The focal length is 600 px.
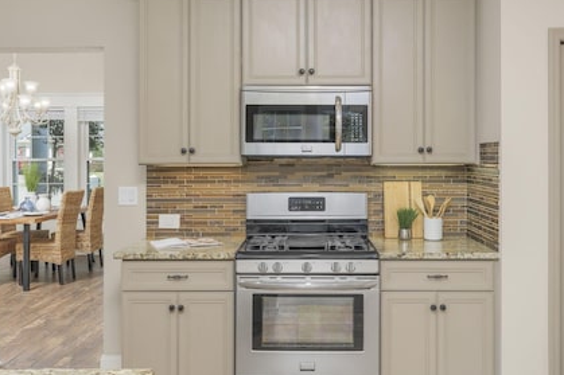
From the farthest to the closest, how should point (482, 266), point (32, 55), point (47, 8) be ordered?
1. point (32, 55)
2. point (47, 8)
3. point (482, 266)

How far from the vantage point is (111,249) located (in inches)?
147

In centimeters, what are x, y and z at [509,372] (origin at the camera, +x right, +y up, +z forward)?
(116, -94, 302)

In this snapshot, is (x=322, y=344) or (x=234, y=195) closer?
(x=322, y=344)

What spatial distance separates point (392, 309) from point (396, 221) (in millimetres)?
711

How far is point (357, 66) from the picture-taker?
132 inches

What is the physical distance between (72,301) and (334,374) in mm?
3435

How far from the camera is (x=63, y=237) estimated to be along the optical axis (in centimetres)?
621

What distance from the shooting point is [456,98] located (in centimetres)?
333

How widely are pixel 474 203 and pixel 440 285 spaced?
0.70m

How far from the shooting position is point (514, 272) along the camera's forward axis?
3000 millimetres

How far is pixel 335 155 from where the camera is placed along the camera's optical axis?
3.35 metres

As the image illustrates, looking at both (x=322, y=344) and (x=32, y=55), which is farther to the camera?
(x=32, y=55)

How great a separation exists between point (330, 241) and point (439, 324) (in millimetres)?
751

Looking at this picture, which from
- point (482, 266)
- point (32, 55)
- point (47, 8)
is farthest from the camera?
point (32, 55)

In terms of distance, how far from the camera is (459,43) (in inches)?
130

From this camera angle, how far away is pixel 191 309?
124 inches

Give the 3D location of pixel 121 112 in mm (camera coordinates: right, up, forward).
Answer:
(-972, 461, 3672)

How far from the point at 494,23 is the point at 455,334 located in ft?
5.36

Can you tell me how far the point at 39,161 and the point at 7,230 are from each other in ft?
4.40

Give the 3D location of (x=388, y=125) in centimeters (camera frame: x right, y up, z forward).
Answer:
(61, 35, 336)

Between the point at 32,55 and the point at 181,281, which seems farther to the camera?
the point at 32,55

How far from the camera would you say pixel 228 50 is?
3.37m
